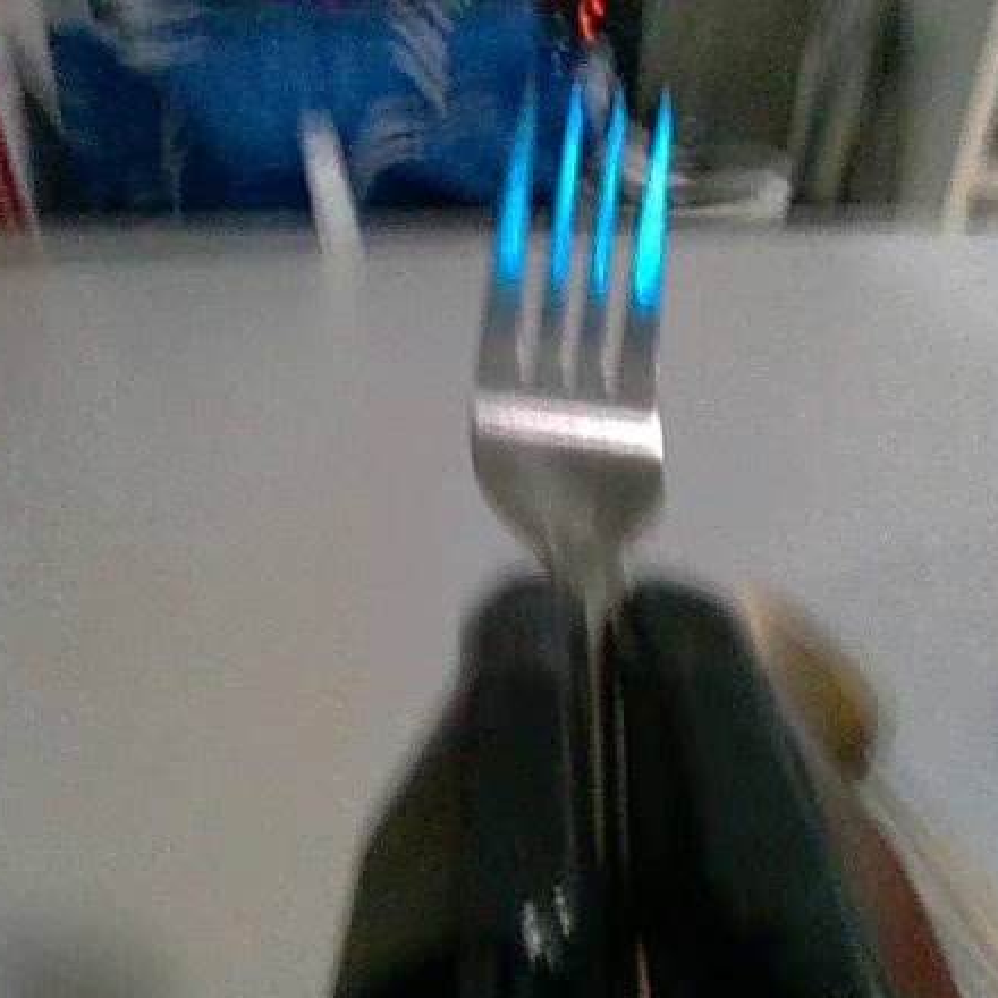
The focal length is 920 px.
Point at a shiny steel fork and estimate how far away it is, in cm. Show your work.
Position in the image: (568, 443)
Opposite edges: (478, 356), (653, 361)
Size in the image = sqrt((653 - 478)^2 + (361 - 356)^2) = 175 px
Actual size ≈ 2.4 cm
Depth = focal length * actual size / size in the image = 920 * 2.4 / 175 = 12.6 cm
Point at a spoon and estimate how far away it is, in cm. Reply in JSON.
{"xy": [819, 681], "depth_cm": 22.3}
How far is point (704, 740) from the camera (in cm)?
6.6
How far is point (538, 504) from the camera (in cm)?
11.7
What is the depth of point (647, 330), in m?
0.13
